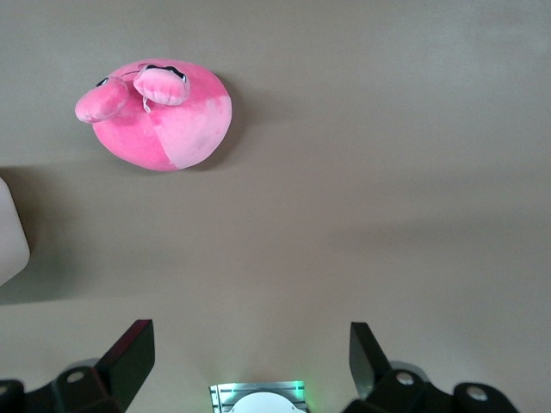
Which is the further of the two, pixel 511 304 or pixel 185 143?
pixel 511 304

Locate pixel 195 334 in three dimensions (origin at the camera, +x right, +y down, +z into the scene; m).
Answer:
(-0.164, 0.250, 0.656)

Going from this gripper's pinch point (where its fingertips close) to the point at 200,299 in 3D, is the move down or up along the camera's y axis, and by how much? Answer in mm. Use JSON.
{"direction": "down", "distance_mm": 115}

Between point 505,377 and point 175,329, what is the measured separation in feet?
2.247

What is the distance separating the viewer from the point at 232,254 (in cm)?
60.4

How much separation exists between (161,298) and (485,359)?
66.1cm

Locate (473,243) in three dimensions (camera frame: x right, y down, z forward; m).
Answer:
(0.352, 0.065, 0.596)

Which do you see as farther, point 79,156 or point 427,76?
point 79,156

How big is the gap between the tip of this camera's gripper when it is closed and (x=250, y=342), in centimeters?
54.1

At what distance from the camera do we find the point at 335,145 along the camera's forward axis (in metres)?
0.545

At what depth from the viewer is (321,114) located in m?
0.531

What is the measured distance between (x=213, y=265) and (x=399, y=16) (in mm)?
505

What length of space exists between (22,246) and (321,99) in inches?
22.39

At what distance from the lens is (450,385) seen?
27.22 inches

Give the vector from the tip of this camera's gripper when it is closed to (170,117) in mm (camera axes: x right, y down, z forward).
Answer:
(-117, -168, 232)

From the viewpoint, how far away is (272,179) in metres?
0.563

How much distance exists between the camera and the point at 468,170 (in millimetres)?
556

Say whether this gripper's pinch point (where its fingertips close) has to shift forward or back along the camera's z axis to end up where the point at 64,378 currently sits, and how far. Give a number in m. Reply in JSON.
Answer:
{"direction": "back", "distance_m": 0.060}

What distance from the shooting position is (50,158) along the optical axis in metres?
0.554

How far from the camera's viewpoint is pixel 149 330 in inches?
5.80

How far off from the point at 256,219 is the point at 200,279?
0.520 feet

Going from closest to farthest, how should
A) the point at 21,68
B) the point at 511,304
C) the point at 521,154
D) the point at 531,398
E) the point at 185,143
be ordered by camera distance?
the point at 185,143 < the point at 21,68 < the point at 521,154 < the point at 511,304 < the point at 531,398

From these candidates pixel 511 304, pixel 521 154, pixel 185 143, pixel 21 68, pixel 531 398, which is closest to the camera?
pixel 185 143

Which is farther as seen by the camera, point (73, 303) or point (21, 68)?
point (73, 303)

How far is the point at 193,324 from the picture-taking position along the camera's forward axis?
649 mm

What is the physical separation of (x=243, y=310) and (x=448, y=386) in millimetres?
463

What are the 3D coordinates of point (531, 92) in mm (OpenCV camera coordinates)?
(400, -182, 519)
